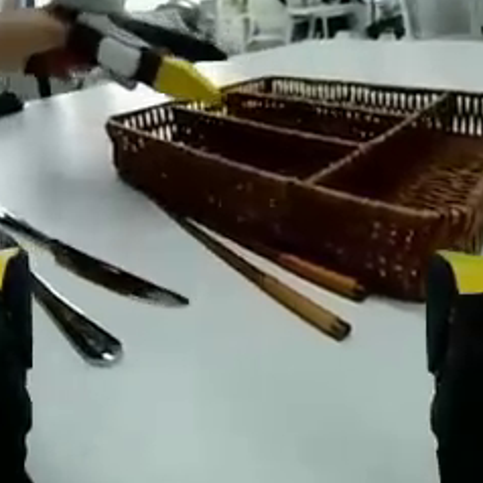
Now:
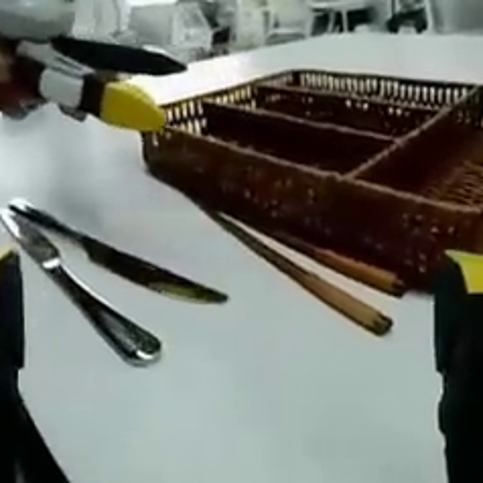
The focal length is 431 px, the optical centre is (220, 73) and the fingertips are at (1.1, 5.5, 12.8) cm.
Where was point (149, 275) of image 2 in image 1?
[114, 278]
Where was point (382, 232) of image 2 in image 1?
[341, 237]
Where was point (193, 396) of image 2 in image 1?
[158, 397]
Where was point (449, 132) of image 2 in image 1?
[417, 138]
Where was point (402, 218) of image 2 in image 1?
[364, 223]
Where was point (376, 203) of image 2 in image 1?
[334, 209]
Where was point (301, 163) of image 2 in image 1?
[263, 169]
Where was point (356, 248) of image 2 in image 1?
[317, 253]
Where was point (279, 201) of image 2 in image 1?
[241, 206]
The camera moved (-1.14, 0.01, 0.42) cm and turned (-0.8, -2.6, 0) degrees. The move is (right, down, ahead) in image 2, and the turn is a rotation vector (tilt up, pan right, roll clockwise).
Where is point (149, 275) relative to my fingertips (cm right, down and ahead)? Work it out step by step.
Same point in image 1: (114, 278)
Lens distortion: too large to triangulate
Depth ≈ 23.5 cm
Right of the camera ≈ -4.2 cm
Down from the camera ≈ 12.1 cm
From the fingertips = (right, down, depth) - fingertips = (-4.2, 12.1, 23.5) - (1.1, 5.5, 12.8) = (-5.3, 6.6, 10.7) cm
If I closed now, would that point be between the fingertips? no
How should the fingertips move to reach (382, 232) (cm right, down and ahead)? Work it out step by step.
Same point in image 1: (341, 237)
Lens distortion: too large to triangulate
Depth ≈ 20.9 cm
Right of the camera ≈ 8.7 cm
Down from the camera ≈ 8.6 cm
From the fingertips = (right, down, depth) - fingertips = (8.7, 8.6, 20.9) - (1.1, 5.5, 12.8) = (7.6, 3.1, 8.1) cm
If I closed now, would that point be between the fingertips? no
